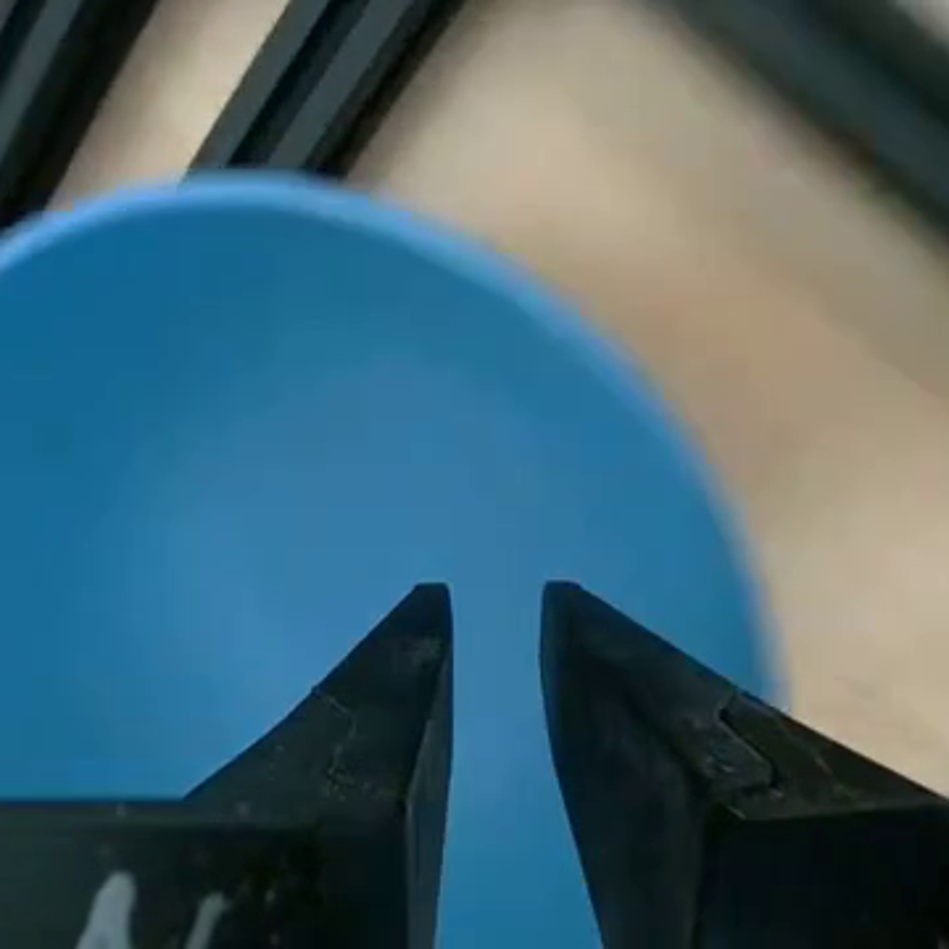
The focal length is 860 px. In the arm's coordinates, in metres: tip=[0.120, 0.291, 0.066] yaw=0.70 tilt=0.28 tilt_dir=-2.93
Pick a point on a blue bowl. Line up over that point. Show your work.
Blue bowl: pixel (249, 409)
Where the gripper would land: (547, 517)
Gap right in the picture ~ -0.059 m
Gap up in the picture ~ 0.020 m
Picture right, in the arm's axes = (cos(yaw), sin(yaw)) = (cos(0.70), sin(0.70)) = (0.765, 0.644)
Picture up, in the arm's axes = (-sin(yaw), cos(yaw)) = (-0.644, 0.765)
Move = gap right * picture right + gap up * picture up = -0.059 * (0.765, 0.644) + 0.020 * (-0.644, 0.765) = (-0.058, -0.023) m
Goal = tip + move = (0.120, 0.291) + (-0.058, -0.023) = (0.062, 0.268) m
Length of the move = sqrt((-0.058)**2 + (-0.023)**2) = 0.062 m
Lined up before the move (within 0.02 m)? 0.062 >= 0.02, so no
